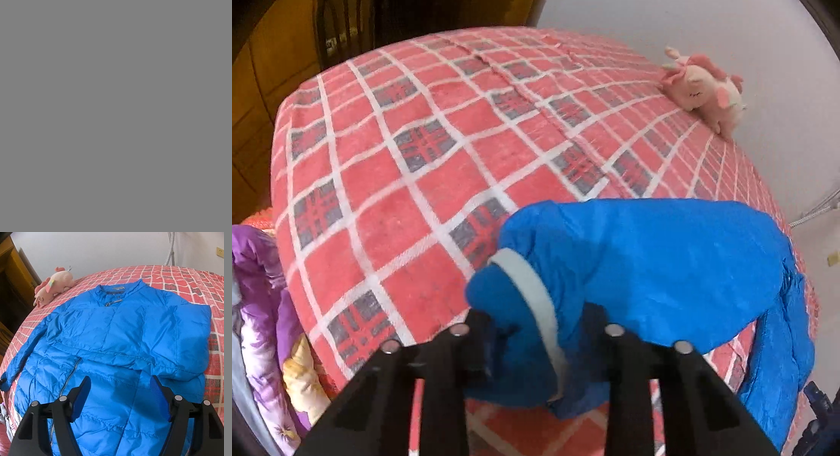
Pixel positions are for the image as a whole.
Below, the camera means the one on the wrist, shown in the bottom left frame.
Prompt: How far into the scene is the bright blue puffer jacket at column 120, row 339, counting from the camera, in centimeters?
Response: 19.1 cm.

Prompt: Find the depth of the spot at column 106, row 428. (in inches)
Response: 4.3 in.

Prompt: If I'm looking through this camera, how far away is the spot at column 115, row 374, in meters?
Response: 0.156 m.

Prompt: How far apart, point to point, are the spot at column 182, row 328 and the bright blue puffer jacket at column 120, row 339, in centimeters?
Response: 11.5 cm.

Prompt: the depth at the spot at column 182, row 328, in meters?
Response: 0.152 m.

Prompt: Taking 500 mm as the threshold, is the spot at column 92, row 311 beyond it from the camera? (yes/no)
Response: No.

